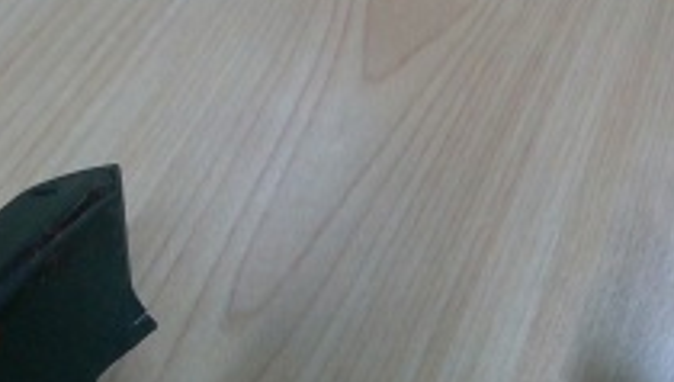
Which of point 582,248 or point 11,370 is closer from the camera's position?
point 11,370

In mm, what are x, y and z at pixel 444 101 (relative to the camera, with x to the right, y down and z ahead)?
(22, -19, 144)

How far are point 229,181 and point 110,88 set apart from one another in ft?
0.13

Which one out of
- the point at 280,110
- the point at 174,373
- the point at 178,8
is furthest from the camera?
the point at 178,8

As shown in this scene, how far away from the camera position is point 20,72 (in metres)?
0.16

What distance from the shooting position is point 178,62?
6.15 inches

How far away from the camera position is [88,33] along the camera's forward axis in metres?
0.16

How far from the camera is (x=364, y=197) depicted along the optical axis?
5.24 inches

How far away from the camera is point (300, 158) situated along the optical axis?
139mm

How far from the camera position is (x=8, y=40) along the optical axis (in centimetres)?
16.5

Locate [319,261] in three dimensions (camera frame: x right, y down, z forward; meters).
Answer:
(-0.003, 0.013, 0.127)

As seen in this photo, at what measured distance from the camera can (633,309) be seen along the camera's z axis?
4.59 inches

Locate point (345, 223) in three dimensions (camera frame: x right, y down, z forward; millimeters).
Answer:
(2, 6, 130)

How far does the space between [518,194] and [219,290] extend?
0.06 m

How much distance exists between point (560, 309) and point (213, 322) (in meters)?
0.06

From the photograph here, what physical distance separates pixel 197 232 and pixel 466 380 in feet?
0.18

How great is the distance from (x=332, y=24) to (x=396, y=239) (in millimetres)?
58

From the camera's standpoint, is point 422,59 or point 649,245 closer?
point 649,245

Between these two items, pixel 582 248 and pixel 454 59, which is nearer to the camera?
pixel 582 248

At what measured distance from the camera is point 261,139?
14.3 cm

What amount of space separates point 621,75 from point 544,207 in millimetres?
38

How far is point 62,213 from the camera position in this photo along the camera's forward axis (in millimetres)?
83

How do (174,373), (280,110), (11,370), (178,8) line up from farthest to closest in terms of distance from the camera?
(178,8) > (280,110) > (174,373) > (11,370)
